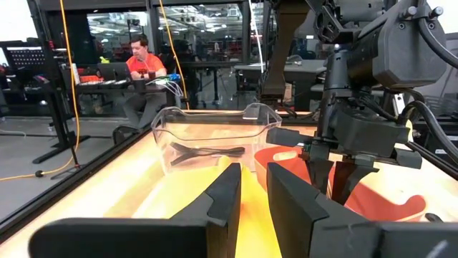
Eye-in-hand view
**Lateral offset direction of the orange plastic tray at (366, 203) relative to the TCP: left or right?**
right

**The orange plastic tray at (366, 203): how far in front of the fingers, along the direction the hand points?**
about 0.178 m

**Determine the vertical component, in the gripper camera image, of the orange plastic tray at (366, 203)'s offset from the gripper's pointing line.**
down 0.153 m

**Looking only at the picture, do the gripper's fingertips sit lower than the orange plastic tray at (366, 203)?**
no

